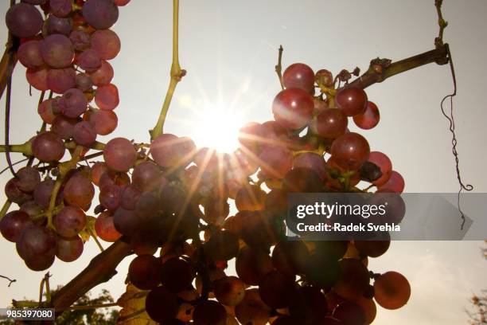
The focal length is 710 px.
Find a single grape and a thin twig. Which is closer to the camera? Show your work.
Single grape: pixel (293, 108), depth ≈ 30.3 cm
Thin twig: pixel (280, 67), depth ≈ 33.8 cm
Comparison: 30.3 < 33.8
Closer: single grape
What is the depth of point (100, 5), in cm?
33.6
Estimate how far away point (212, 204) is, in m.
0.306
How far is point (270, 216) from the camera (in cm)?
29.2
